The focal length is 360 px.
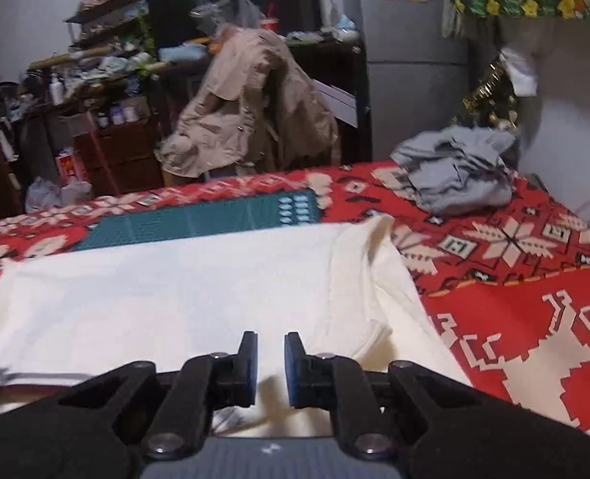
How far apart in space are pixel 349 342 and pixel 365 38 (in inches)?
59.50

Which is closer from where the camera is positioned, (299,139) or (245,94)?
(245,94)

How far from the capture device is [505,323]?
0.212m

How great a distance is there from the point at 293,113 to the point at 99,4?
1567mm

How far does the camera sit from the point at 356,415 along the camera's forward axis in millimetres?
65

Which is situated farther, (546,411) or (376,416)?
(546,411)

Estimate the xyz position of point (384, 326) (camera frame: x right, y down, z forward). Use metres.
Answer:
(0.051, 0.049, 0.194)

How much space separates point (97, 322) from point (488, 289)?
11.87 inches

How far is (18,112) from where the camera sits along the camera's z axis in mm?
1677

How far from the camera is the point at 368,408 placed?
6.8cm

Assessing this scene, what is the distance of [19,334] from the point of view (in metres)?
0.223

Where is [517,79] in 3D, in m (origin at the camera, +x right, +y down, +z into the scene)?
(0.804, -0.574, 0.991)

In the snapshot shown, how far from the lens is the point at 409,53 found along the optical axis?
1.358 m

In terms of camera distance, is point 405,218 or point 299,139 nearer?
point 405,218

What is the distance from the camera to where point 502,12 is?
837mm

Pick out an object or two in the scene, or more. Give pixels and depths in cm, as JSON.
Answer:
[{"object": "red patterned blanket", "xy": [546, 321], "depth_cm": 20.5}, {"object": "cream shirt", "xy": [169, 292], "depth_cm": 26.3}, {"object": "green cutting mat", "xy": [198, 221], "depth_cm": 40.9}]

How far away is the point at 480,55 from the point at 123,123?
5.929ft

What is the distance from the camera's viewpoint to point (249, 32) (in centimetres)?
102.1
